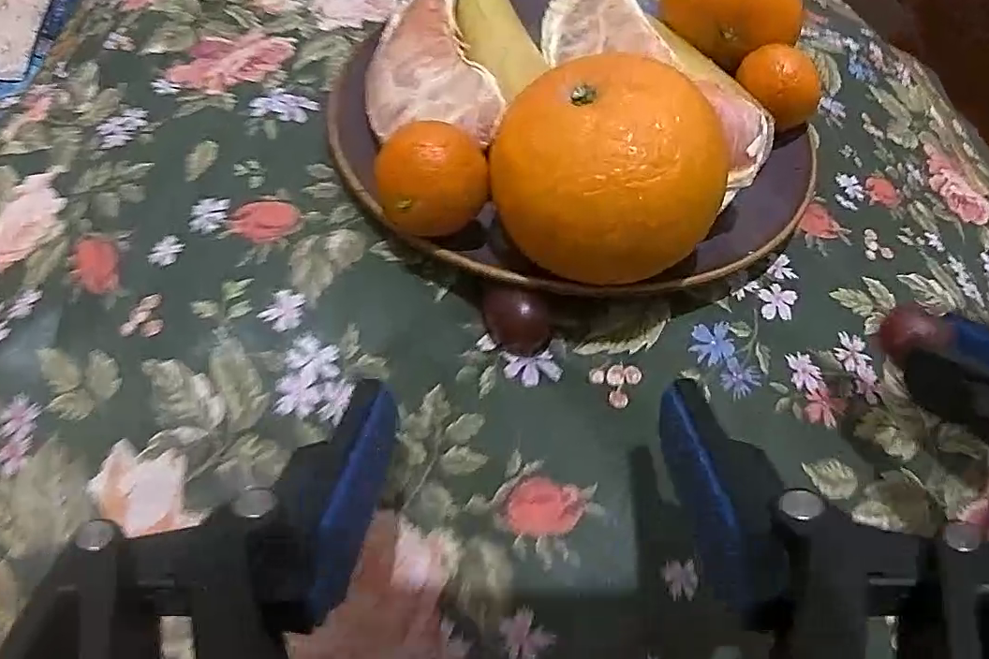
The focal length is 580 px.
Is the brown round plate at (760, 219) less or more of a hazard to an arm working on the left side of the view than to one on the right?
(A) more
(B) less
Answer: B
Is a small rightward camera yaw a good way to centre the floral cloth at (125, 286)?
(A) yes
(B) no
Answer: B
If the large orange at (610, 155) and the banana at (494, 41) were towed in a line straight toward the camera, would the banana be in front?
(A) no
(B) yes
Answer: A
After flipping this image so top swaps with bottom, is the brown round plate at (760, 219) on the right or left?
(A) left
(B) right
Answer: B
